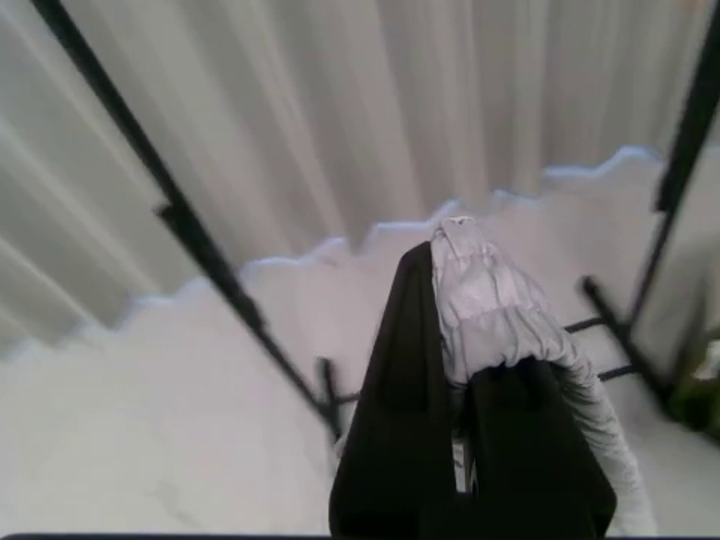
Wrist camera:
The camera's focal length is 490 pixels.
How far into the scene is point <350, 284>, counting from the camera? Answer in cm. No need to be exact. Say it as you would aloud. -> One hundred forty-three centimetres.
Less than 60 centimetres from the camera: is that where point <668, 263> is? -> Nope.
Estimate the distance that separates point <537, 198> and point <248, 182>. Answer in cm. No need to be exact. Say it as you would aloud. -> Eighty-six centimetres.
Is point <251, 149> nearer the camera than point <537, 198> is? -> Yep.
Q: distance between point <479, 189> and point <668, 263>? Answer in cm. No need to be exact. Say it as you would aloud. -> Fifty-five centimetres.
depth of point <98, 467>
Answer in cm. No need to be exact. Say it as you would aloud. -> One hundred twenty-four centimetres.
